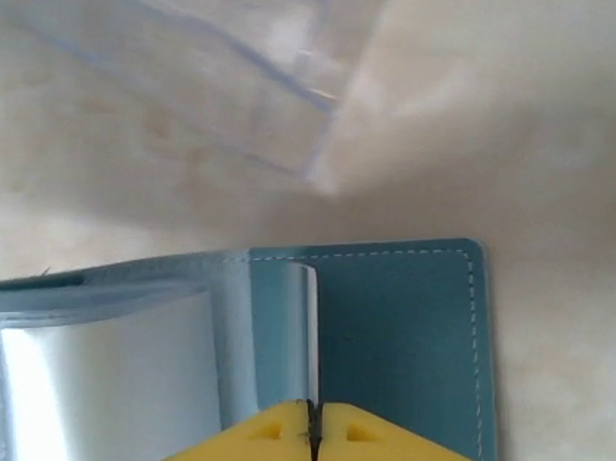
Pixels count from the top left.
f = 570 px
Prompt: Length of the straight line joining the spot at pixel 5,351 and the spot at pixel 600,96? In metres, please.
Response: 0.132

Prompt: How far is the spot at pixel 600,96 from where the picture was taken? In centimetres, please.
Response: 12.2

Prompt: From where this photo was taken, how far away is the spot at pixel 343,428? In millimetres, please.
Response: 82

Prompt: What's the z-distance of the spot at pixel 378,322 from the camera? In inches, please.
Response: 5.7

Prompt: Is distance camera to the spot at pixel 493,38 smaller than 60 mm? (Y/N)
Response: N

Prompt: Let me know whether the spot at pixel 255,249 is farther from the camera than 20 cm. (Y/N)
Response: N

